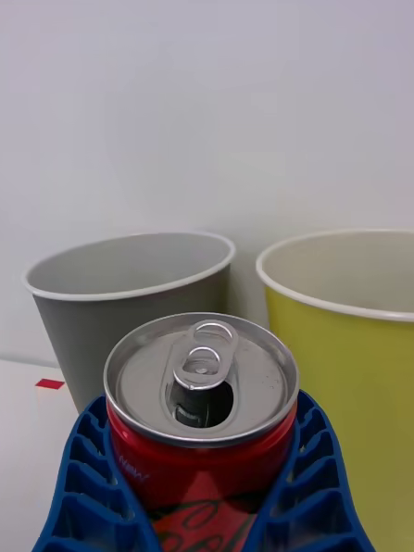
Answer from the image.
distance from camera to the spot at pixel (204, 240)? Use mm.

393

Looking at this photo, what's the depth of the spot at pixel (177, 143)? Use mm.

398

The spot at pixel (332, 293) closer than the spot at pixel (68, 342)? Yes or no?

no

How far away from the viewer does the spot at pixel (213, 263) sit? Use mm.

378

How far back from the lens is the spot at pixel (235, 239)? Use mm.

417

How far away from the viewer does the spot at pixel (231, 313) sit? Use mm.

458

